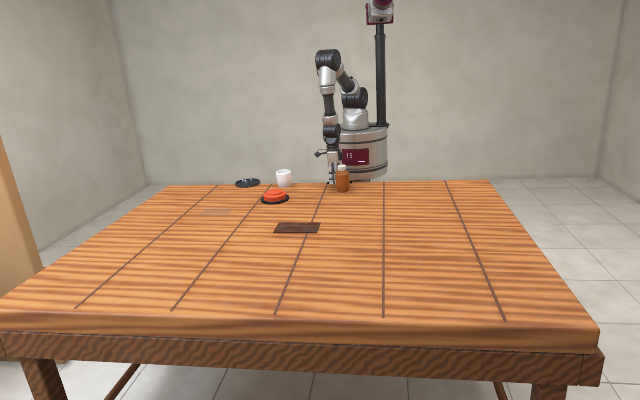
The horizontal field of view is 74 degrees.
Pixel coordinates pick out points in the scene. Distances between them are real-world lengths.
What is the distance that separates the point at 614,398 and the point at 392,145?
3293mm

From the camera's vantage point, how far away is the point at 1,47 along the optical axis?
130.95 inches

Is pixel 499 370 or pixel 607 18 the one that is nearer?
pixel 499 370

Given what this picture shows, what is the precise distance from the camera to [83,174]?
13.809ft

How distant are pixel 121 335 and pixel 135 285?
172 mm

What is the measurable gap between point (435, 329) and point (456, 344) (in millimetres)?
71

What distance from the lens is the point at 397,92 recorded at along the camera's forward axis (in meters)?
4.545

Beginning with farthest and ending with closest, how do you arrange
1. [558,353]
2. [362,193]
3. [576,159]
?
[576,159], [362,193], [558,353]

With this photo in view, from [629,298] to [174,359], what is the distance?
2.577m

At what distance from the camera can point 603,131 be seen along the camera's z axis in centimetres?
439.1

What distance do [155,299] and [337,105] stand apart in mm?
3705

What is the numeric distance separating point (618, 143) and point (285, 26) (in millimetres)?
3526

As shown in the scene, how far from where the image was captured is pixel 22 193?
350.1 cm

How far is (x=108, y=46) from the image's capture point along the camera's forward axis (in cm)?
461.5

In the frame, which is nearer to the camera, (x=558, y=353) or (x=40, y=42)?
(x=558, y=353)

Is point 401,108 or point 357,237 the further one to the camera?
point 401,108

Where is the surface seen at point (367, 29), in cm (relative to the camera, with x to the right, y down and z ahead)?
(48.9, -175.5, 437.2)

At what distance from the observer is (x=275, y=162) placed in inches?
197.43

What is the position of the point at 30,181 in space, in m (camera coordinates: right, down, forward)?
(-2.440, -0.156, 3.581)

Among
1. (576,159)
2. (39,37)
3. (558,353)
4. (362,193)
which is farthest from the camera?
(576,159)

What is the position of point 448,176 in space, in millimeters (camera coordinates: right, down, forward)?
(1446, -265, 4782)

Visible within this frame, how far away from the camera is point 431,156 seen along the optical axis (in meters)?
4.731

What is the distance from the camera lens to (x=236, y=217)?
1.902m
